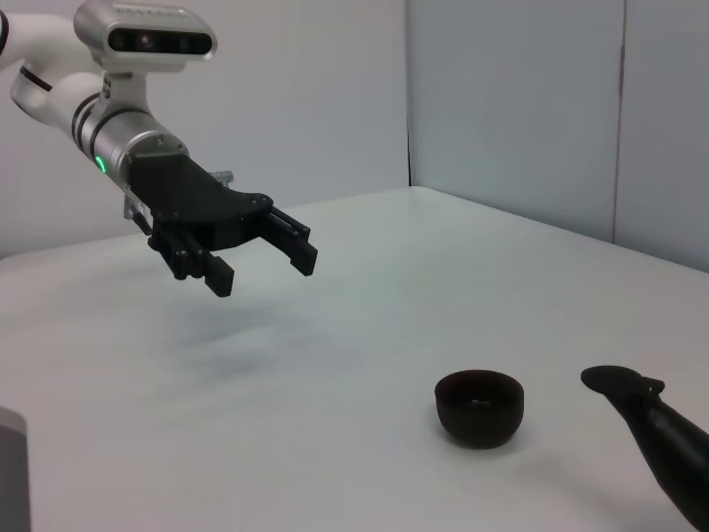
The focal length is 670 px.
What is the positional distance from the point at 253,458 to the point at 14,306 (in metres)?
0.373

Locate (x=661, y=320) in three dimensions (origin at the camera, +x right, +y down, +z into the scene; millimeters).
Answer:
(238, 42, 538)

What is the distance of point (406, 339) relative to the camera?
1.734 feet

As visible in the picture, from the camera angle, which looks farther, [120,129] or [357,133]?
[357,133]

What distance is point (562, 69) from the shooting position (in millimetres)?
736

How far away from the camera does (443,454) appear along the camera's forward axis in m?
0.383

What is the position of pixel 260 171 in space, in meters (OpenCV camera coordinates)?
(-0.140, -0.133, 0.927)

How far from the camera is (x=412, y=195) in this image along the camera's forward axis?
3.261 ft

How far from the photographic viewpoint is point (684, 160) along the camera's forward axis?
63.2 centimetres

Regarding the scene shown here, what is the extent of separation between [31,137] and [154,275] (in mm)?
248

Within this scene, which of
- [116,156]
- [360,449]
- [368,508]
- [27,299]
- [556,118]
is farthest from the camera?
[556,118]

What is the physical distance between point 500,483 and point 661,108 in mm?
441

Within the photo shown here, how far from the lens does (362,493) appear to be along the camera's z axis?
0.355m

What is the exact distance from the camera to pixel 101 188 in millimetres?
844

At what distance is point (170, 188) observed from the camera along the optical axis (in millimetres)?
463

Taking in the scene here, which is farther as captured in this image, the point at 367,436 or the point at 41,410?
the point at 41,410

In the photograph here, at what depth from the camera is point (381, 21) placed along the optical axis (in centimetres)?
94.0

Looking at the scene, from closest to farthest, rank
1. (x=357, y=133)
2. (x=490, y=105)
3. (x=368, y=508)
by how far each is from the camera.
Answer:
1. (x=368, y=508)
2. (x=490, y=105)
3. (x=357, y=133)

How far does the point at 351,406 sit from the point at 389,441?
4.7cm

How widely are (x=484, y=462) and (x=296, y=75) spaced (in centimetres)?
66.6

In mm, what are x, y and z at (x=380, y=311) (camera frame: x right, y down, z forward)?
(16, 39, 585)

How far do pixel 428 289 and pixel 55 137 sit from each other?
493mm

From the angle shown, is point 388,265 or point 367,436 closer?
point 367,436
